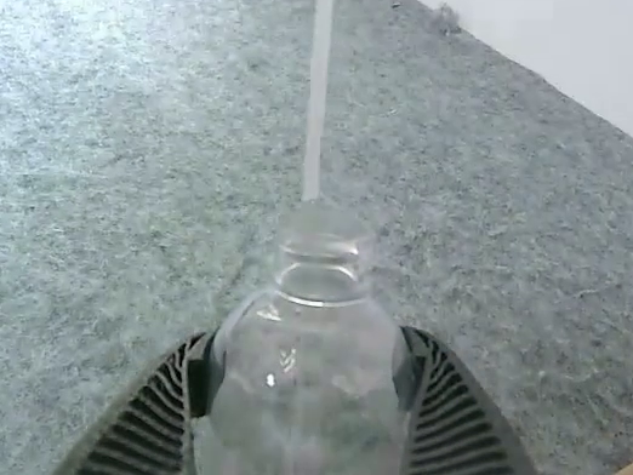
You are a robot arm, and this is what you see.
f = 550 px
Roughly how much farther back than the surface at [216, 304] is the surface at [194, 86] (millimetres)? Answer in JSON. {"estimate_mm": 89}
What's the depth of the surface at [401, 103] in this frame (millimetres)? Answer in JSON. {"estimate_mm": 358}
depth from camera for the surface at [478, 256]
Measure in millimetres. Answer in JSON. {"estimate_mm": 286}
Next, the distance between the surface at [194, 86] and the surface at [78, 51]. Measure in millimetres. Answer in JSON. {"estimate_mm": 80}
